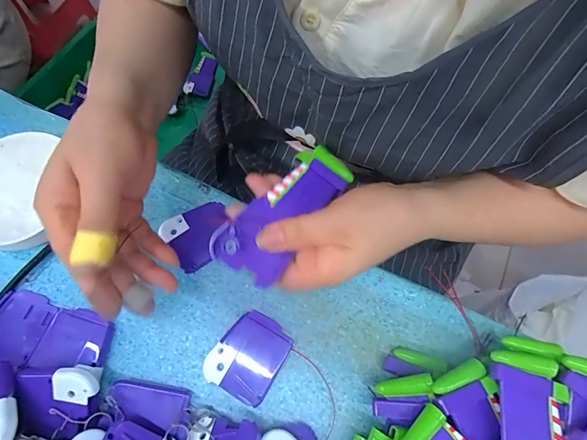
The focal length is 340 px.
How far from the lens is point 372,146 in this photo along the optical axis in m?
0.25

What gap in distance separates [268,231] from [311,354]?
109 mm

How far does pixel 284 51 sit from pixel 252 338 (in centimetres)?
21.4

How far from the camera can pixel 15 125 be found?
0.33m

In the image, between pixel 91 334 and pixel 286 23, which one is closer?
pixel 286 23

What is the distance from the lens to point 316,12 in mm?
219

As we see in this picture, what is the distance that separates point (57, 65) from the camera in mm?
644

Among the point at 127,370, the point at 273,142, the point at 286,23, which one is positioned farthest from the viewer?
the point at 273,142

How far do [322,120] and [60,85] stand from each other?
0.67 m

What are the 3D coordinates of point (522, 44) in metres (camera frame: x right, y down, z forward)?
(0.119, -0.091, 0.183)

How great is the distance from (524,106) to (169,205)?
0.27 meters

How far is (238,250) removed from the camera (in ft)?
0.79

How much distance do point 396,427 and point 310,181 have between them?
0.18 metres

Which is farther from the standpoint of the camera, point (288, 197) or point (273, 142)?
point (273, 142)

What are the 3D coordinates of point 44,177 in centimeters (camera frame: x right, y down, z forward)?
(-14.9, -2.5, 19.4)

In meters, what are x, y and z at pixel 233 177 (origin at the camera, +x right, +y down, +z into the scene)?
(-0.082, -0.057, 0.459)

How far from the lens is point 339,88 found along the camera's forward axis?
0.670ft

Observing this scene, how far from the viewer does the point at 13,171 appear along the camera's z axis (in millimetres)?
290

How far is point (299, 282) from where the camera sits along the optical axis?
0.773 ft

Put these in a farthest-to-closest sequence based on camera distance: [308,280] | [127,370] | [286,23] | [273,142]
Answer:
[273,142], [127,370], [308,280], [286,23]

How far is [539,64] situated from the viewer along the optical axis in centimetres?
18.5

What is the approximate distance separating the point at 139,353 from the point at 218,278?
8.3 cm
